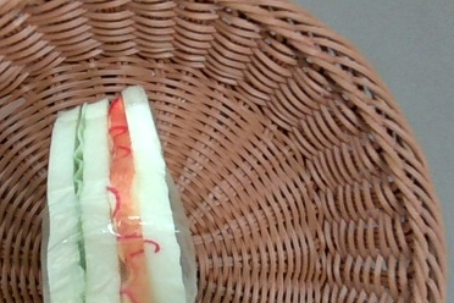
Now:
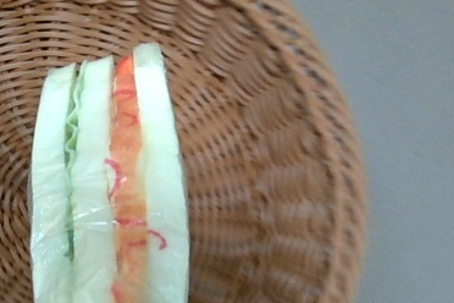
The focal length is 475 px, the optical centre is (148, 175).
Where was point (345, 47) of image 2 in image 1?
[400, 98]
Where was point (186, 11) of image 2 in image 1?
[257, 68]
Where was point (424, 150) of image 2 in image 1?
out of view
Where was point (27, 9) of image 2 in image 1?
[92, 62]
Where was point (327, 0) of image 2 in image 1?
[383, 53]
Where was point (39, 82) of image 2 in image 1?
hidden
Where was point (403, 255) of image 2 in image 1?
out of view
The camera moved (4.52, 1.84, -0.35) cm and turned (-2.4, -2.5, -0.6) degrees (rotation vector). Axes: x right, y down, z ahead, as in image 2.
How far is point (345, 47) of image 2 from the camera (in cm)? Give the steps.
Same point in image 1: (400, 98)
Lens distortion: small
With the camera's turn undone = (400, 98) rotated by (2.4, 2.5, 0.6) degrees = (430, 78)
Shift in x = 430 − 345 = 85 px
Pixels from centre = 430 − 148 = 282 px
Depth = (focal length × move right − pixels from centre × move ahead) ÷ shift = (475 × 4.52 − 282 × (-0.35)) ÷ 85 = (2147 − (-98.7)) ÷ 85 = 2245.7 ÷ 85 = 26.4 cm
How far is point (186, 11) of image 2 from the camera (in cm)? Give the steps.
Same point in image 1: (257, 68)
Lens distortion: small
With the camera's turn undone = (257, 68) rotated by (2.4, 2.5, 0.6) degrees = (282, 47)
Shift in x = 282 − 186 = 96 px
Pixels from centre = 282 − 148 = 134 px
Depth = (focal length × move right − pixels from centre × move ahead) ÷ shift = (475 × 4.52 − 134 × (-0.35)) ÷ 96 = (2147 − (-46.9)) ÷ 96 = 2193.9 ÷ 96 = 22.9 cm
